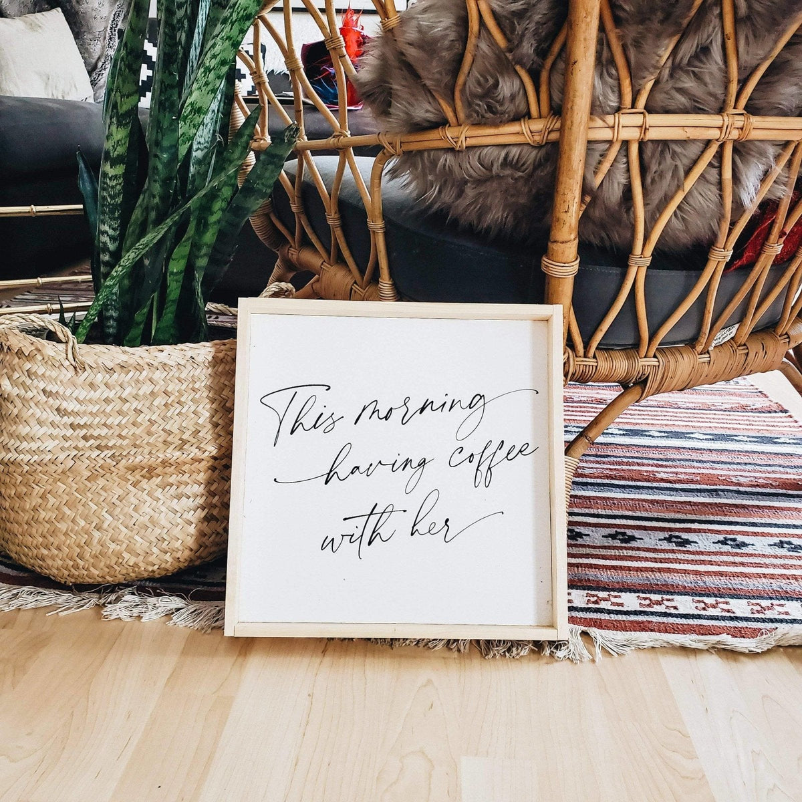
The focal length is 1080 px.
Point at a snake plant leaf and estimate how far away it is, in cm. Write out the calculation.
Location: (168, 223)
Edge pixels: (75, 337), (258, 109)
Size in pixels = √((258 - 75)² + (337 - 109)²) = 292 px
Real size ≈ 35.2 cm
Depth = focal length · real size / size in pixels = 1080 · 35.2 / 292 = 130.2 cm
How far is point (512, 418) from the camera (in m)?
1.33
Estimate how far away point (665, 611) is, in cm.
139.3
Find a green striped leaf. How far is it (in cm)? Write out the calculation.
Location: (248, 204)
Edge pixels: (204, 293), (291, 125)
Size in pixels = √((291 - 204)² + (293 - 125)²) = 189 px
Real size ≈ 24.1 cm
Depth = focal length · real size / size in pixels = 1080 · 24.1 / 189 = 137.7 cm
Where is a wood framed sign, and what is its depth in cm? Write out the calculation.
Location: (398, 472)
Edge pixels: (338, 303), (456, 635)
Size in pixels = √((456 - 338)² + (635 - 303)²) = 352 px
Real size ≈ 42.9 cm
Depth = focal length · real size / size in pixels = 1080 · 42.9 / 352 = 131.6 cm
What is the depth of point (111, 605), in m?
1.36
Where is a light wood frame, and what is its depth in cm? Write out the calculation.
Location: (553, 472)
Edge pixels: (281, 301), (521, 637)
Size in pixels = √((521 - 281)² + (637 - 301)²) = 413 px
Real size ≈ 50.0 cm
Depth = focal length · real size / size in pixels = 1080 · 50.0 / 413 = 130.8 cm
